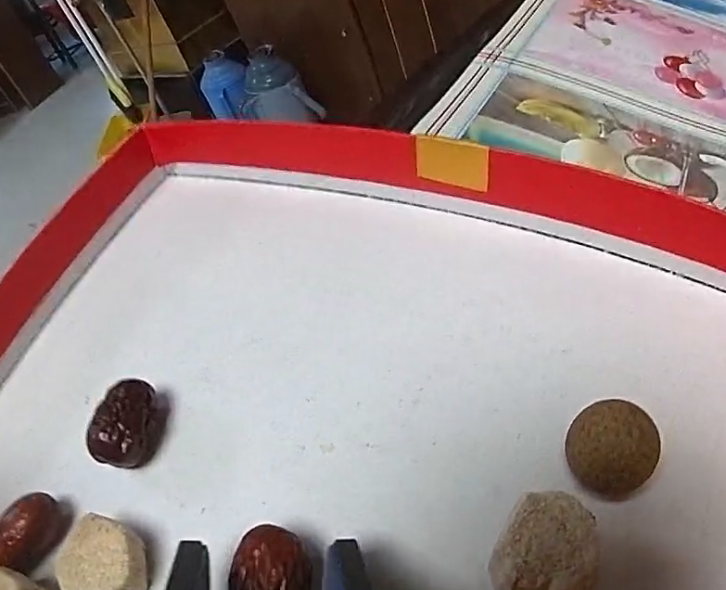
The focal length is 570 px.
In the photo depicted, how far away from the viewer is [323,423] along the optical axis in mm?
150

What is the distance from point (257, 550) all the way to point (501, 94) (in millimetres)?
221

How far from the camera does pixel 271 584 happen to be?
107 mm

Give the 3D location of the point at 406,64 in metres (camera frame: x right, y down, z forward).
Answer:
(0.134, -0.621, 1.446)

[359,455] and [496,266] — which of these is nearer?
[359,455]

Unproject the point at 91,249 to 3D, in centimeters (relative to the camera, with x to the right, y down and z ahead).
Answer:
(-10.9, -2.2, 21.5)

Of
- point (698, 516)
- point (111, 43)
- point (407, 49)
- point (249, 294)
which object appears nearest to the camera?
point (698, 516)

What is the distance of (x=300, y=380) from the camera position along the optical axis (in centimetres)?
16.0

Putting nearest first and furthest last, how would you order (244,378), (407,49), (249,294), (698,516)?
(698,516), (244,378), (249,294), (407,49)

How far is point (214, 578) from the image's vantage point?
0.408 feet

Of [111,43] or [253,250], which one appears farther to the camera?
[111,43]

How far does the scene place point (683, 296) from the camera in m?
0.159

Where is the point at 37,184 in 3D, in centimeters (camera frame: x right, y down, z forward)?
(-137.6, -54.9, 218.1)

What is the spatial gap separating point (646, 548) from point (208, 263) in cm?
16.6

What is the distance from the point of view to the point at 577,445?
12.2 cm

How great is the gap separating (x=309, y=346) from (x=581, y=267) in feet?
0.291

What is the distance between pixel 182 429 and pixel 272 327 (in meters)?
0.042

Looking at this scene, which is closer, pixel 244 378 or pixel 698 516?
pixel 698 516

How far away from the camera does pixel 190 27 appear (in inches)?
71.11

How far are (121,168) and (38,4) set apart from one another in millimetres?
3947

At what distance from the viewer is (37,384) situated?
17.8cm

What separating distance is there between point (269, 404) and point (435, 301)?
0.190ft

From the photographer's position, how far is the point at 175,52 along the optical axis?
1.812 meters
